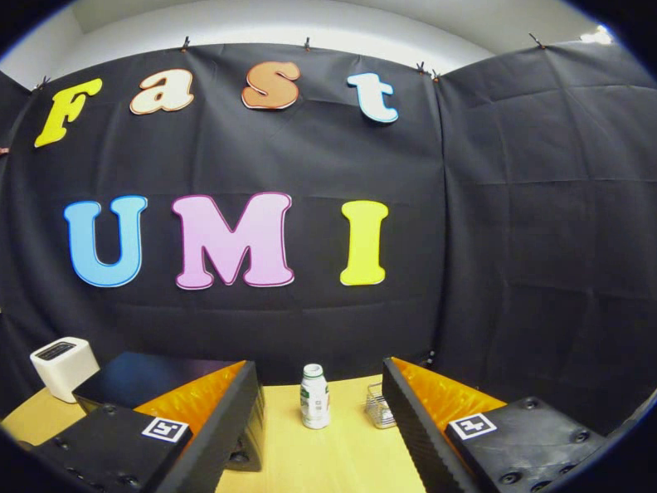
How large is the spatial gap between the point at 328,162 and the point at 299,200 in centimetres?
19.1

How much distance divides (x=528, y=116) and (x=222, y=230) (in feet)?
3.800

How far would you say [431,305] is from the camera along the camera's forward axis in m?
1.025

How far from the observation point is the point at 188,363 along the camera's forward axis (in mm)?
446

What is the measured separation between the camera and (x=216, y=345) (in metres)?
0.767

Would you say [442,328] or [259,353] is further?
[442,328]

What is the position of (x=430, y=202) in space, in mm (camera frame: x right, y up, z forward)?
(410, 202, 1033)

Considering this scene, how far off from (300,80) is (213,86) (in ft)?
1.094

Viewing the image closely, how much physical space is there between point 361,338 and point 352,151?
2.535ft

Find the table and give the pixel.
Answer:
(317, 490)

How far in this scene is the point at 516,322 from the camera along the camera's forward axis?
74.2 cm

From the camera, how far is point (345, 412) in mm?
523

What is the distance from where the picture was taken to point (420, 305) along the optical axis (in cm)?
100.4

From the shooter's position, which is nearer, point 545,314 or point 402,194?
point 545,314

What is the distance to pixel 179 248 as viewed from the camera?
0.746 meters

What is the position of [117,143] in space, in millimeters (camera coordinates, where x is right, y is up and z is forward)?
(-726, 417, 661)

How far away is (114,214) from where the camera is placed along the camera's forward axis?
0.672 metres
